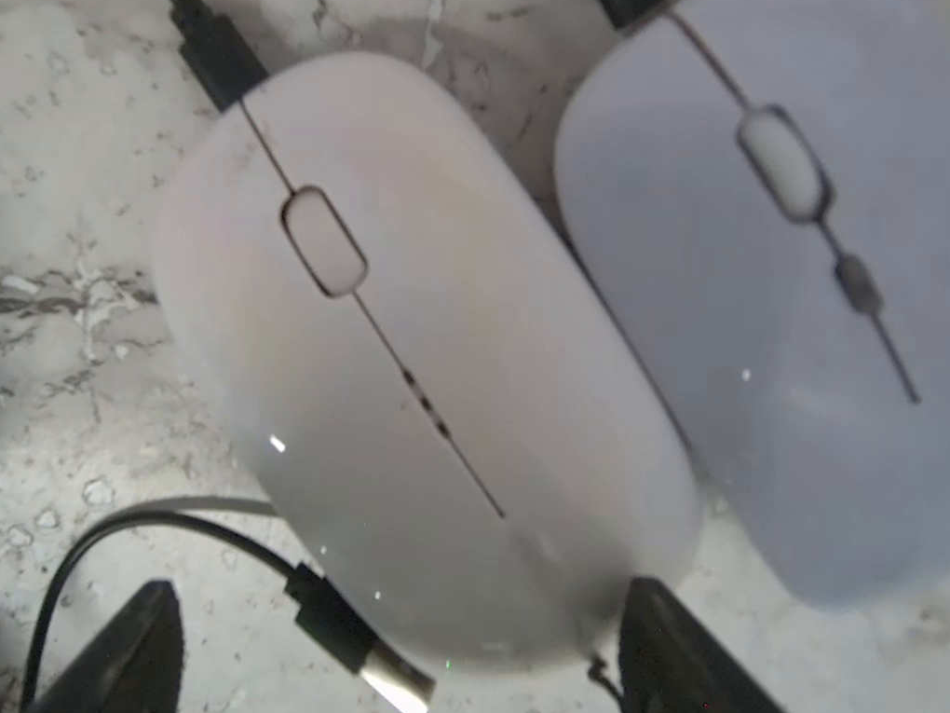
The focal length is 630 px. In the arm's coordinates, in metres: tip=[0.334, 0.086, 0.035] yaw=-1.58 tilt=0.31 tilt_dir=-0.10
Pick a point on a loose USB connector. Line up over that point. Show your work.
Loose USB connector: pixel (380, 665)
Going straight down, the gripper lands at: (387, 621)
Error right in the image ≈ -0.001 m
Error up in the image ≈ -0.014 m
Image right, in the arm's axes = (cos(yaw), sin(yaw)) = (cos(-1.58), sin(-1.58)) = (-0.009, -1.000)
Image up, in the arm's axes = (-sin(yaw), cos(yaw)) = (1.000, -0.009)
Move = error right * image right + error up * image up = -0.001 * (-0.009, -1.000) + (-0.014) * (1.000, -0.009) = (-0.014, 0.001) m
Target = tip + move = (0.334, 0.086) + (-0.014, 0.001) = (0.320, 0.087) m
Distance to move = sqrt((-0.014)^2 + 0.001^2) = 0.014 m
Lined up before the move (within 0.02 m)? 0.014 < 0.02, so yes
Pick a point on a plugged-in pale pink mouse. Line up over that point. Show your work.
Plugged-in pale pink mouse: pixel (413, 369)
Going straight down, the gripper lands at: (387, 621)
Error right in the image ≈ 0.004 m
Error up in the image ≈ 0.037 m
Image right, in the arm's axes = (cos(yaw), sin(yaw)) = (cos(-1.58), sin(-1.58)) = (-0.009, -1.000)
Image up, in the arm's axes = (-sin(yaw), cos(yaw)) = (1.000, -0.009)
Move = error right * image right + error up * image up = 0.004 * (-0.009, -1.000) + 0.037 * (1.000, -0.009) = (0.037, -0.004) m
Target = tip + move = (0.334, 0.086) + (0.037, -0.004) = (0.371, 0.082) m
Distance to move = sqrt(0.037^2 + (-0.004)^2) = 0.037 m
Lined up before the move (within 0.02 m)? 0.037 >= 0.02, so no
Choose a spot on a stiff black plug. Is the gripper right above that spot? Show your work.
Stiff black plug: pixel (220, 47)
Going straight down, the gripper lands at: (387, 621)
Error right in the image ≈ -0.027 m
Error up in the image ≈ 0.082 m
Image right, in the arm's axes = (cos(yaw), sin(yaw)) = (cos(-1.58), sin(-1.58)) = (-0.009, -1.000)
Image up, in the arm's axes = (-sin(yaw), cos(yaw)) = (1.000, -0.009)
Move = error right * image right + error up * image up = -0.027 * (-0.009, -1.000) + 0.082 * (1.000, -0.009) = (0.082, 0.026) m
Target = tip + move = (0.334, 0.086) + (0.082, 0.026) = (0.416, 0.112) m
Distance to move = sqrt(0.082^2 + 0.026^2) = 0.086 m
Lined up (within 0.02 m)? 0.086 >= 0.02, so no
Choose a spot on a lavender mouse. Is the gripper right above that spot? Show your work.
Lavender mouse: pixel (829, 270)
Going straight down, the gripper lands at: (387, 621)
Error right in the image ≈ 0.064 m
Error up in the image ≈ 0.051 m
Image right, in the arm's axes = (cos(yaw), sin(yaw)) = (cos(-1.58), sin(-1.58)) = (-0.009, -1.000)
Image up, in the arm's axes = (-sin(yaw), cos(yaw)) = (1.000, -0.009)
Move = error right * image right + error up * image up = 0.064 * (-0.009, -1.000) + 0.051 * (1.000, -0.009) = (0.050, -0.064) m
Target = tip + move = (0.334, 0.086) + (0.050, -0.064) = (0.384, 0.022) m
Distance to move = sqrt(0.050^2 + (-0.064)^2) = 0.081 m
Lined up (within 0.02 m)? 0.081 >= 0.02, so no
